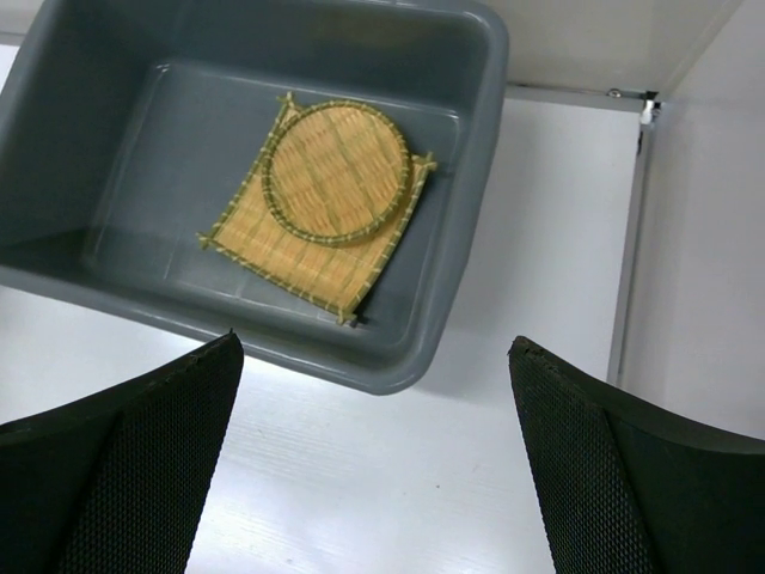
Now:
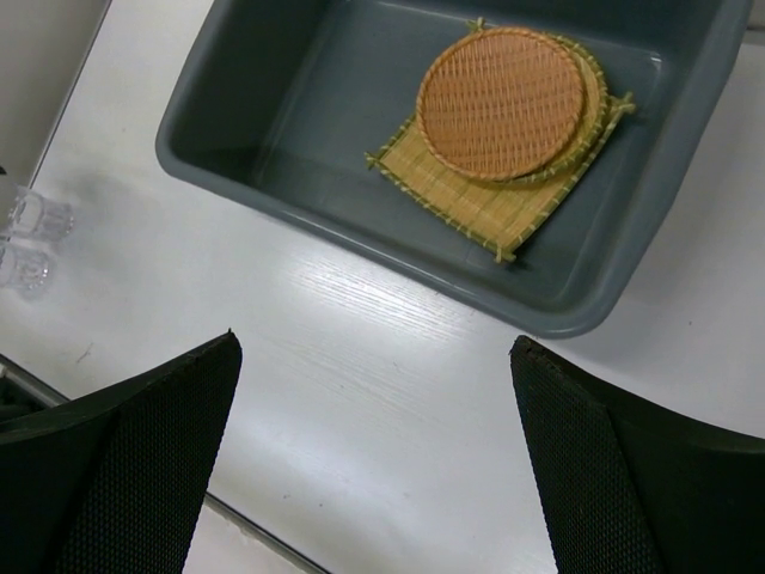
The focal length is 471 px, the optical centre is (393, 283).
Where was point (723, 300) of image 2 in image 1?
[537, 324]
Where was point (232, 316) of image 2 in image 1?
hidden
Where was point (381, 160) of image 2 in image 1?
[215, 238]
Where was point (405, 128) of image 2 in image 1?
[235, 203]
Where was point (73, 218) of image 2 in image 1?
out of view
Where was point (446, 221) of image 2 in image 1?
[288, 290]
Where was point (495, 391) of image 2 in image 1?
[360, 444]
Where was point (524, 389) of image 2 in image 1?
on the gripper
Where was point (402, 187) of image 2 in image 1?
[240, 261]
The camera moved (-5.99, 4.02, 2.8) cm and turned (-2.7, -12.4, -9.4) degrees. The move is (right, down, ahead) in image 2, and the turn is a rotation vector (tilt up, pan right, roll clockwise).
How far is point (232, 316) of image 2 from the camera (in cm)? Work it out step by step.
In image 1: hidden, so can't triangulate
Depth by eye ≈ 62.6 cm
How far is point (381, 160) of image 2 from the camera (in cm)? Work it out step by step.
In image 1: (215, 238)
Lens distortion: small
Without the rotation = (215, 238) rotated by (2.7, 12.4, 9.4) degrees = (334, 199)
Disparity in x = 334 − 381 = -47 px
Pixels from centre = 334 − 393 = -59 px
Depth = (focal length × move right − pixels from centre × move ahead) / disparity = (471 × (-5.99) − (-59) × 2.8) / (-47) = (-2821.29 − (-165.2)) / (-47) = -2656.09 / (-47) = 56.5 cm
